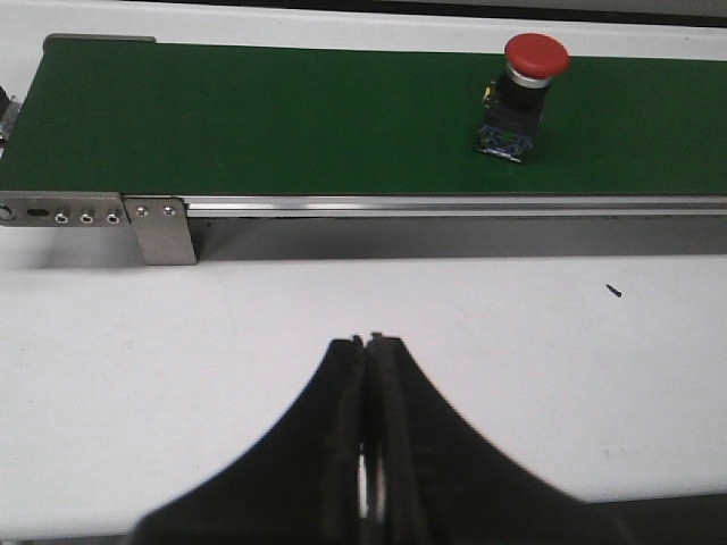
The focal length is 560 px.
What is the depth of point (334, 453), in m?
0.074
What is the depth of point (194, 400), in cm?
33.1
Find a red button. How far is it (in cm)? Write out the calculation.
Position in the image: (536, 56)
Endpoints: (506, 48), (568, 64)
Apparent span = sqrt((568 - 506)^2 + (64 - 48)^2) = 64 px
True span ≈ 3.8 cm
Depth = focal length * true span / apparent span = 560 * 3.8 / 64 = 33.2 cm
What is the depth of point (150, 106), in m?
0.376
